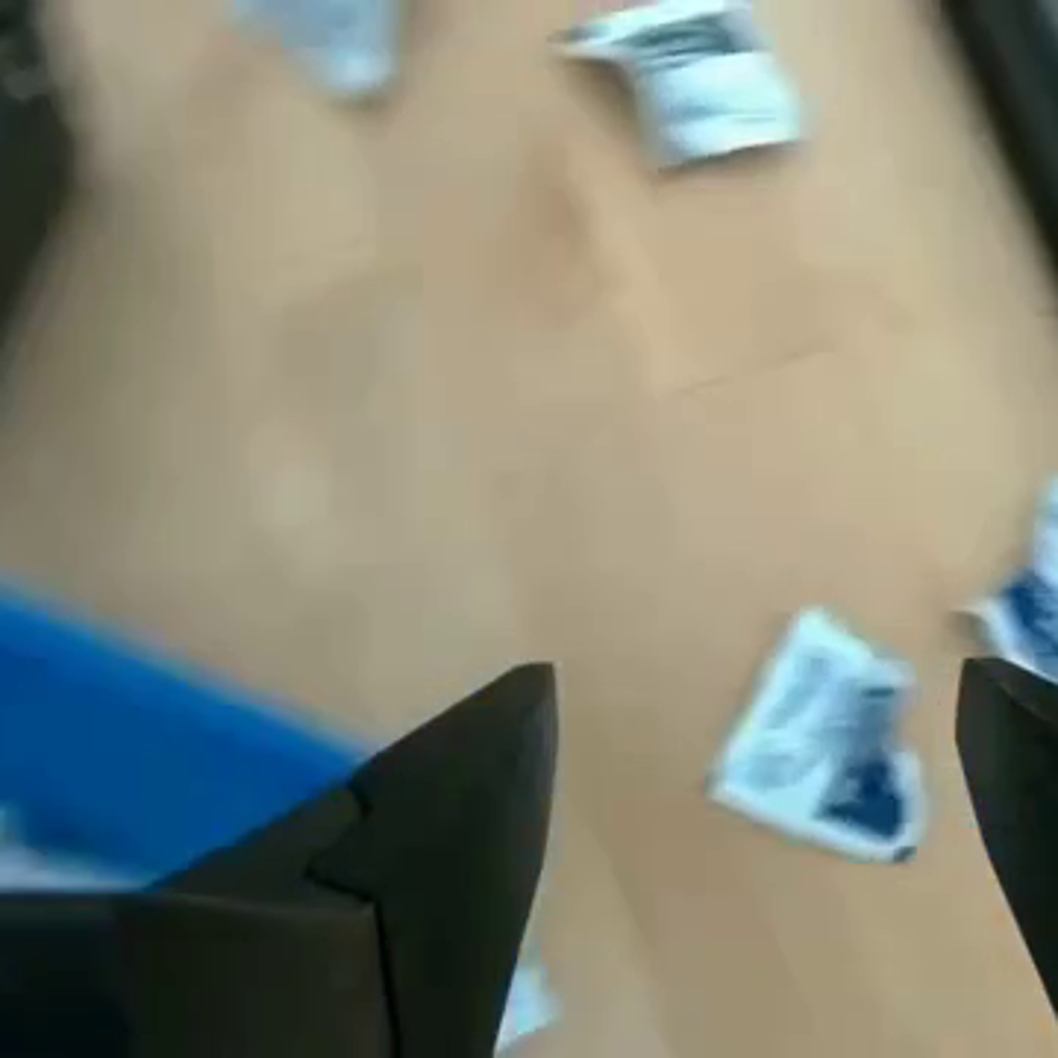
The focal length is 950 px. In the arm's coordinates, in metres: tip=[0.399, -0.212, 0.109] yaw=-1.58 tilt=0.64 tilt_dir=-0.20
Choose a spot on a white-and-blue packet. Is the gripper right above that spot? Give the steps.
White-and-blue packet: pixel (821, 745)
Spot straight below the gripper: (643, 742)
Offset right in the picture ≈ 0.040 m
Offset up in the picture ≈ -0.001 m
Picture right, in the arm's axes = (cos(yaw), sin(yaw)) = (cos(-1.58), sin(-1.58)) = (-0.009, -1.000)
Picture up, in the arm's axes = (-sin(yaw), cos(yaw)) = (1.000, -0.009)
Move = offset right * picture right + offset up * picture up = 0.040 * (-0.009, -1.000) + (-0.001) * (1.000, -0.009) = (-0.001, -0.040) m
Target = tip + move = (0.399, -0.212) + (-0.001, -0.040) = (0.398, -0.252) m
Length of the move = sqrt((-0.001)^2 + (-0.040)^2) = 0.040 m
Lined up (within 0.02 m)? 0.040 >= 0.02, so no
